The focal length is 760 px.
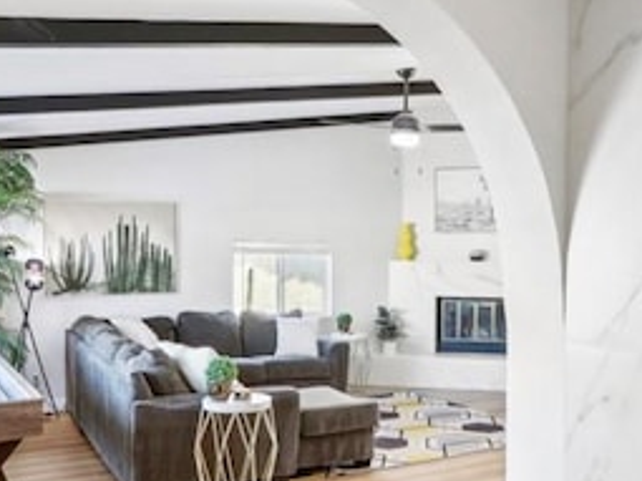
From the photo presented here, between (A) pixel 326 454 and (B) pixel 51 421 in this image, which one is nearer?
(A) pixel 326 454

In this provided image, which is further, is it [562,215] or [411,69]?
[411,69]

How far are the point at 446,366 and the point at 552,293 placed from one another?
233 inches

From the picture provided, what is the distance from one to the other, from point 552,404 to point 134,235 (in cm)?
590

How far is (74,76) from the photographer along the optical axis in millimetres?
4809

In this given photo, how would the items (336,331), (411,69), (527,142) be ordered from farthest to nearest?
(336,331)
(411,69)
(527,142)

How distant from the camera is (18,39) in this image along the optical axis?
3568mm

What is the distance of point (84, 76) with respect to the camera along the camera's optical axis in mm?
4830

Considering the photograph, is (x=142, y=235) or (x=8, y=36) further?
(x=142, y=235)

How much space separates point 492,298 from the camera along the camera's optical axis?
799cm

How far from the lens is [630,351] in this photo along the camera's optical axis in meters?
2.03

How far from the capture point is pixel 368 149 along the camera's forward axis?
8.70 meters

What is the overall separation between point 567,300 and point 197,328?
5.56 metres

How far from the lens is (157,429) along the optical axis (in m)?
4.38

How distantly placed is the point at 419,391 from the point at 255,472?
145 inches

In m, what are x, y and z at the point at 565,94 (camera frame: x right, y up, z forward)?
(0.77, 0.46, 2.32)

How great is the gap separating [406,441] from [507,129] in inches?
156

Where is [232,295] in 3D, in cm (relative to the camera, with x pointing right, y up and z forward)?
(-87, -59, 805)

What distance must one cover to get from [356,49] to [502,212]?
2134 mm

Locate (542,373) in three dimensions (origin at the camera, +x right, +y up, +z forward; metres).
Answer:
(0.71, -0.43, 2.35)

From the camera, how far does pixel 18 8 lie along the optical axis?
11.4 ft

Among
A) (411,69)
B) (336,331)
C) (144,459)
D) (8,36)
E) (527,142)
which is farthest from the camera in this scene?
(336,331)

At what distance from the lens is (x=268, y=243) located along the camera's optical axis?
27.0ft
